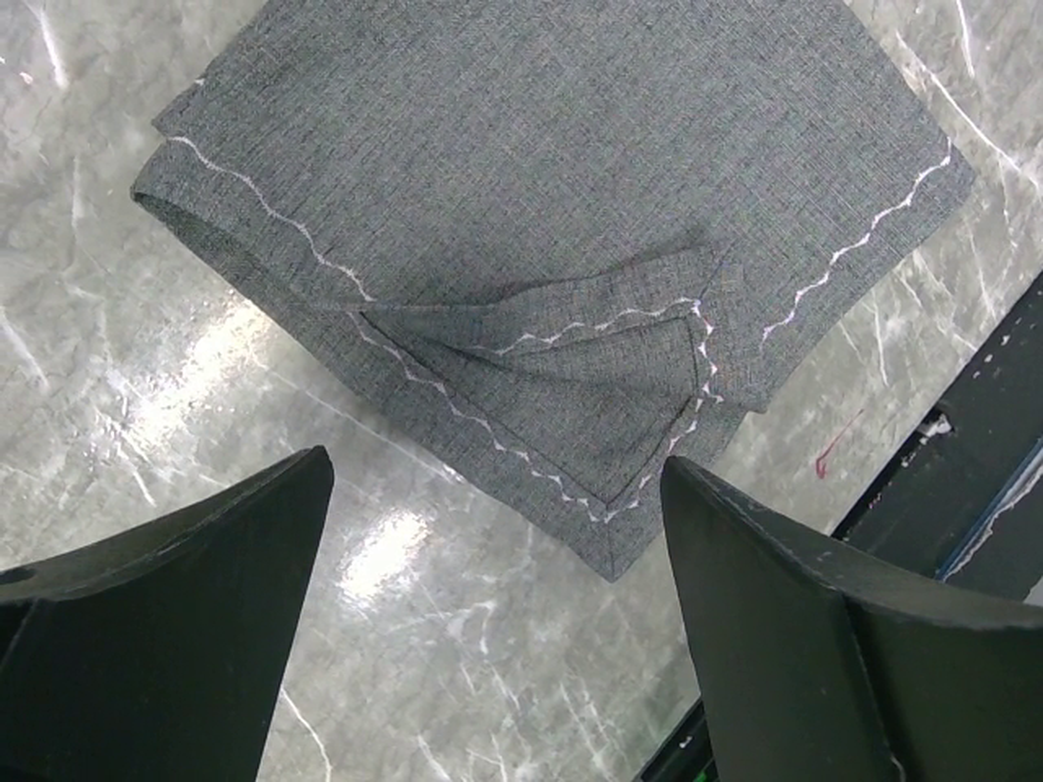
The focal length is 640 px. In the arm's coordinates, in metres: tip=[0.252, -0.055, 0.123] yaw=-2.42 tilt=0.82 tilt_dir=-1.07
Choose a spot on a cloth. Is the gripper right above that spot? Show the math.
Cloth: pixel (563, 228)
Spot straight below the gripper: (442, 414)
Error right in the picture ≈ 0.049 m
Error up in the picture ≈ 0.077 m
Picture right, in the arm's axes = (cos(yaw), sin(yaw)) = (cos(-2.42), sin(-2.42)) = (-0.751, -0.661)
Picture up, in the arm's axes = (-sin(yaw), cos(yaw)) = (0.661, -0.751)
Move = error right × picture right + error up × picture up = 0.049 × (-0.751, -0.661) + 0.077 × (0.661, -0.751) = (0.014, -0.090) m
Goal = tip + move = (0.252, -0.055) + (0.014, -0.090) = (0.266, -0.145) m
Length of the move = √(0.014² + (-0.090)²) = 0.091 m
Lined up (within 0.02 m)? 0.091 ≥ 0.02, so no
